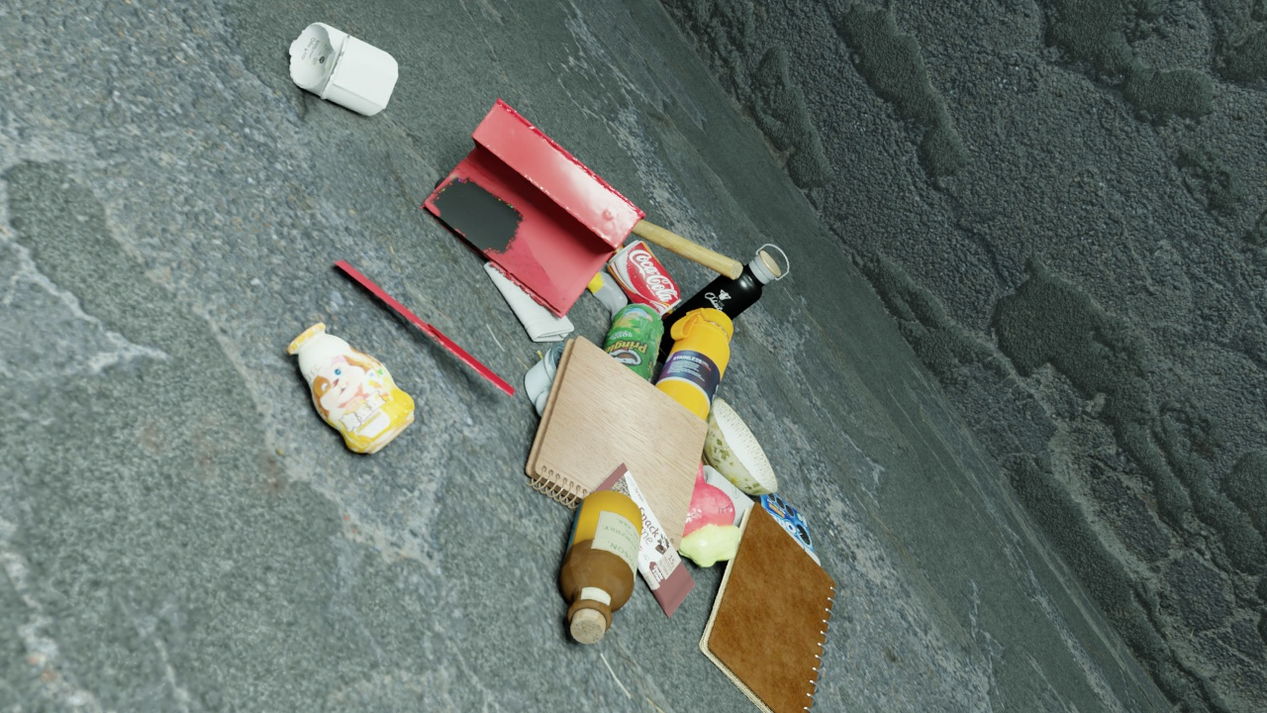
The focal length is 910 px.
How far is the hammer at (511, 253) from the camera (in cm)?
119.4
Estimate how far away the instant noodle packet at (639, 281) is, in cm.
136.9
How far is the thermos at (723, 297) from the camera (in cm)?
128.3
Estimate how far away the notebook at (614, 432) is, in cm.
96.9
